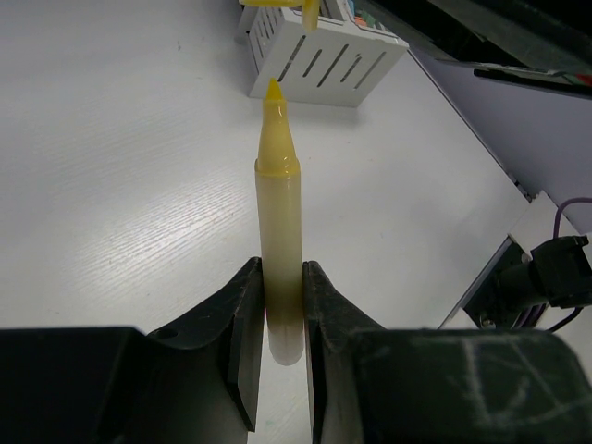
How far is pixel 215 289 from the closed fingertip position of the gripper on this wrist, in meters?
0.238

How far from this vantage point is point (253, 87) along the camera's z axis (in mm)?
482

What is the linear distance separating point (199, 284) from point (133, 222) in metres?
0.090

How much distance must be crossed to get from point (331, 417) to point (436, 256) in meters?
0.536

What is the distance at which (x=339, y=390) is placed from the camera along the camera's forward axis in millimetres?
31

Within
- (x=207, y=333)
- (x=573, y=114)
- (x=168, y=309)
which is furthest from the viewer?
(x=573, y=114)

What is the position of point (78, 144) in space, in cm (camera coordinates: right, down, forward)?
(-22.5, -8.5, 36.7)

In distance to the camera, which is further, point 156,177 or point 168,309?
point 156,177

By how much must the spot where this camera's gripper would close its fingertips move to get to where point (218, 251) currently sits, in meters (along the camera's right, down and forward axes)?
(-0.079, 0.009, 0.238)

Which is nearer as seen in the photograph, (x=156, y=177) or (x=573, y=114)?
(x=156, y=177)

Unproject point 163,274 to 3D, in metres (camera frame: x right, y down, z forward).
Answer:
(-0.132, 0.046, 0.353)

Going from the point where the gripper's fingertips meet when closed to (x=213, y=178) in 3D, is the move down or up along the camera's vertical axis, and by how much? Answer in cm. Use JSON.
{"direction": "up", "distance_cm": 7.2}

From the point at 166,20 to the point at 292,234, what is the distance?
48.9 cm

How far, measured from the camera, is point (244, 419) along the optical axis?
72 mm

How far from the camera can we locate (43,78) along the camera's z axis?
38.0 cm

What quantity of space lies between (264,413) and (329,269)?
34.9 cm

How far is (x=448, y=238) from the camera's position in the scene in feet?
1.820

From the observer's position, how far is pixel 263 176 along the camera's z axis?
0.116m

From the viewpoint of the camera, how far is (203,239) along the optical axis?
38.5 centimetres

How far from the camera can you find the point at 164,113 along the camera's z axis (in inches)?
16.76

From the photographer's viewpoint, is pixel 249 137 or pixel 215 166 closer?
pixel 215 166

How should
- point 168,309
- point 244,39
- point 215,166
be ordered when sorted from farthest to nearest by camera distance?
point 244,39
point 215,166
point 168,309

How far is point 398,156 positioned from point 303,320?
537mm

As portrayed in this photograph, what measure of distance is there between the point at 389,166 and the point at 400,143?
0.063 metres

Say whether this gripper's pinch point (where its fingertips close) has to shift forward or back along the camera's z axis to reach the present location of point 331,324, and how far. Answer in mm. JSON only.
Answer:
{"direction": "back", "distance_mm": 68}

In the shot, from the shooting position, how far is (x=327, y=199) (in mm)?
482

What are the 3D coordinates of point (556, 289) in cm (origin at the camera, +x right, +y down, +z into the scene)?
(32.9, 7.8, 45.7)
